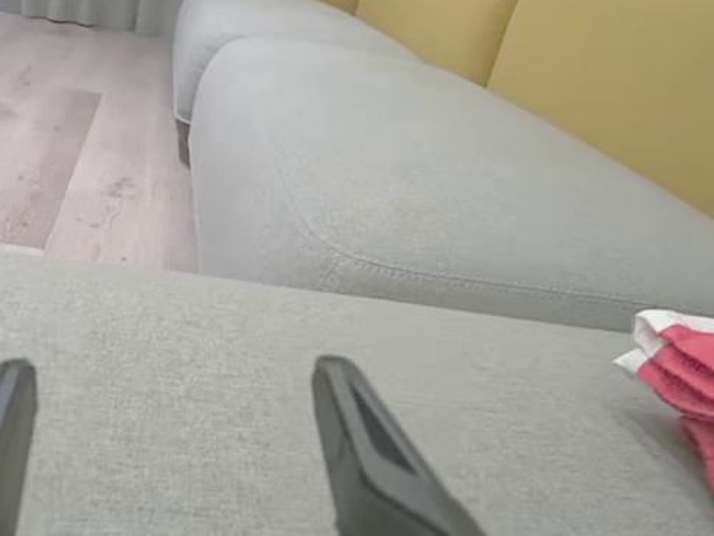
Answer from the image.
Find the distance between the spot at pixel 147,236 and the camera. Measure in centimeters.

130.4 cm

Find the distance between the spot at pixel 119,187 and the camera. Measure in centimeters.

148.7 cm

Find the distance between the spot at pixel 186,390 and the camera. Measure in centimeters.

27.9 cm

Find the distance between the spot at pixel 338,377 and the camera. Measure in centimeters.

10.3 cm

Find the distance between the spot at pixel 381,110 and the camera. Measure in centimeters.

95.7 cm

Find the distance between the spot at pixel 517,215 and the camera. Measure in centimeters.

71.3 cm

